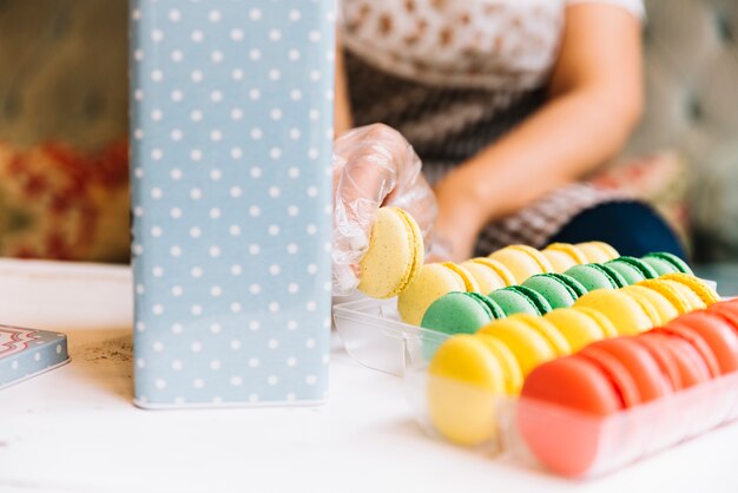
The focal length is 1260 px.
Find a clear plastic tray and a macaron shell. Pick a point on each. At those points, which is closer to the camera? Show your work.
Clear plastic tray: pixel (387, 333), depth: about 60.3 cm
Macaron shell: pixel (560, 427), depth: about 48.5 cm
Depths: 48.5 < 60.3
Answer: macaron shell
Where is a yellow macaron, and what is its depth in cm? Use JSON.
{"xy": [391, 254], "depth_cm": 61.8}
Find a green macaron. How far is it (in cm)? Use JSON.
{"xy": [460, 313], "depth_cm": 56.8}
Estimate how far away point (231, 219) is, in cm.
54.3
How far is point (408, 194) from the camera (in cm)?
70.8
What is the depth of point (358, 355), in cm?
63.3
